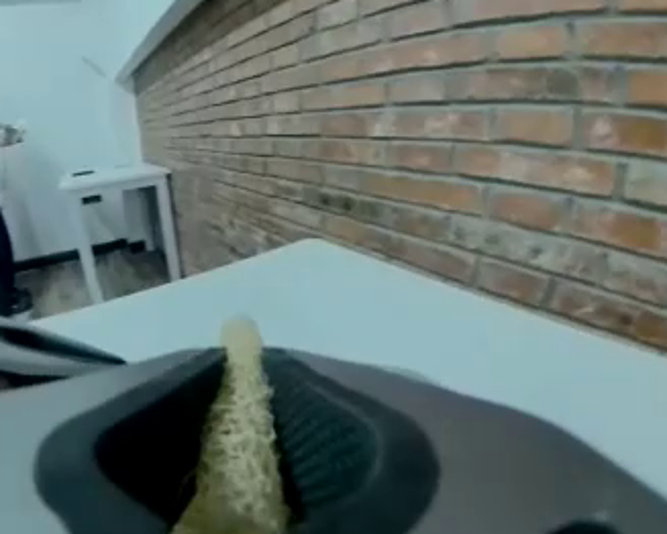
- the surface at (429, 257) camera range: 58.2 cm.
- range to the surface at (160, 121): 140.0 cm.
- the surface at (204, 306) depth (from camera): 37.5 cm.
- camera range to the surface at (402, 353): 33.0 cm.
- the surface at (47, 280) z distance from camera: 163.3 cm.
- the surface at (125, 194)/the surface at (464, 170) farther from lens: The surface at (125, 194).
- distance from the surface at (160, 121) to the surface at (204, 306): 155.4 cm.
